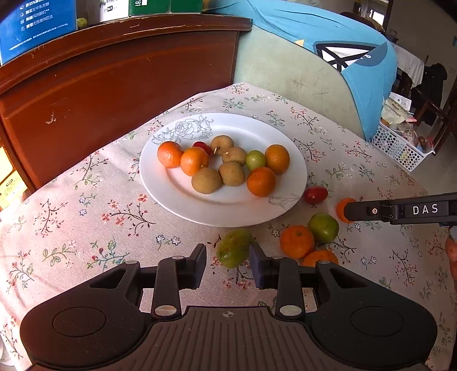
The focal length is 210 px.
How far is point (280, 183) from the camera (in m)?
0.237
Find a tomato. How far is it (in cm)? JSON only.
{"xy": [314, 195], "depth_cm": 22.7}
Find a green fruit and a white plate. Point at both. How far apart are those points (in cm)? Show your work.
Green fruit: at (232, 251), depth: about 16.7 cm
White plate: at (232, 206), depth: about 21.2 cm
Difference across the image: about 3.4 cm
Depth difference = 21.2 - 16.7 = 4.5 cm
Total distance = sqrt(difference across the image^2 + depth difference^2) = sqrt(3.4^2 + 4.5^2) = 5.6 cm
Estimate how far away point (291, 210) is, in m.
0.226
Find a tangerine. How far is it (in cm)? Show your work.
Pixel: (170, 152)
Edge pixels: (166, 167), (172, 141)
Span in pixels = sqrt((172 - 166)^2 + (167 - 141)^2) = 27 px
Actual span: about 3.0 cm
Depth = focal length * actual span / span in pixels = 210 * 3.0 / 27 = 23.3 cm
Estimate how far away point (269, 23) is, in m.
0.311
